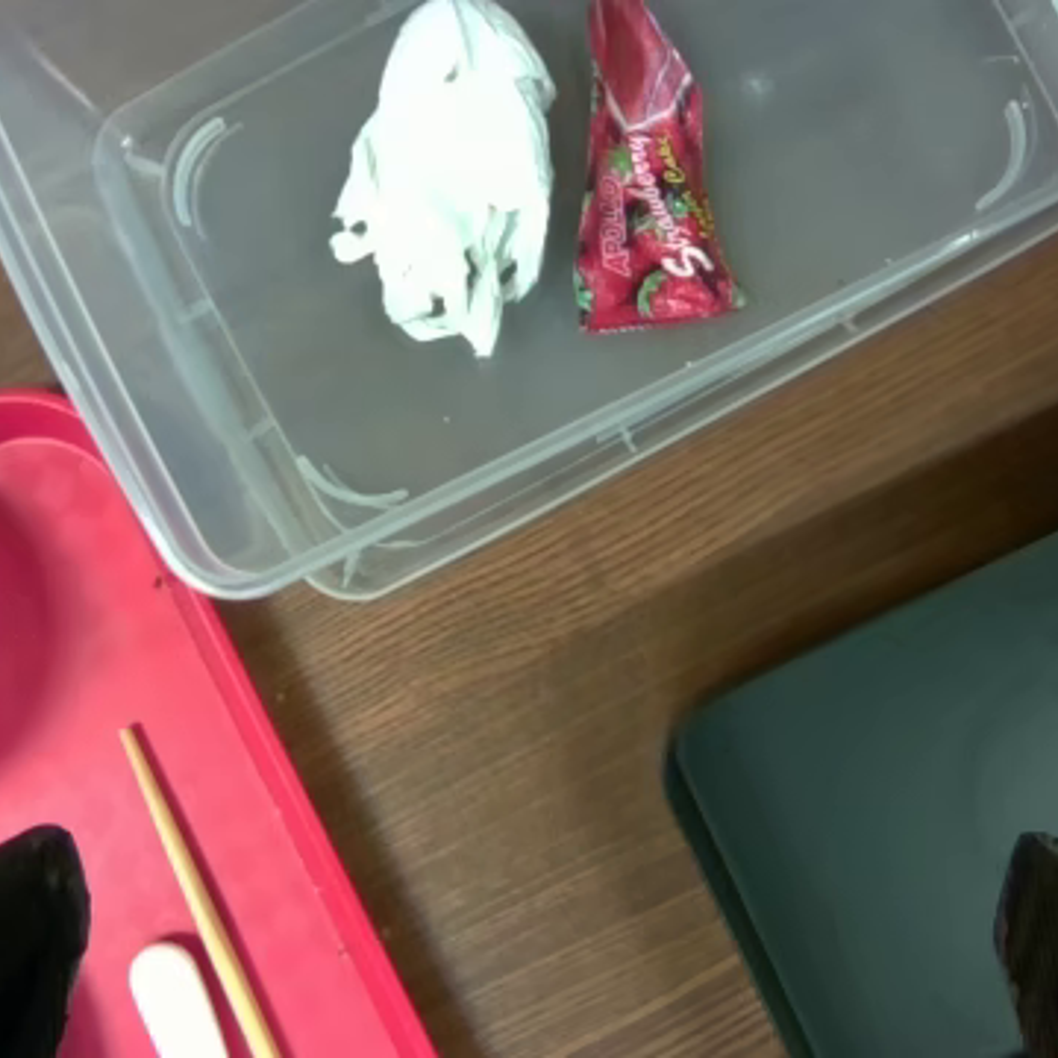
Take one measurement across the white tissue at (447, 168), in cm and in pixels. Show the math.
Actual size ≈ 6.4 cm
Endpoints: (352, 145), (549, 194)
Size in pixels = √((549 − 352)² + (194 − 145)²) = 203 px
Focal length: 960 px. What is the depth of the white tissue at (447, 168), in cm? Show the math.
Distance = focal length × actual size ÷ size in pixels = 960 × 6.4 ÷ 203 = 30.3 cm
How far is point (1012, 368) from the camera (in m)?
0.325
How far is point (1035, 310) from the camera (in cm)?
32.6
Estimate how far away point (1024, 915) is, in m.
0.091
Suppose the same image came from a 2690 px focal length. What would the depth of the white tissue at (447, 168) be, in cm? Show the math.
Distance = focal length × actual size ÷ size in pixels = 2690 × 6.4 ÷ 203 = 84.8 cm
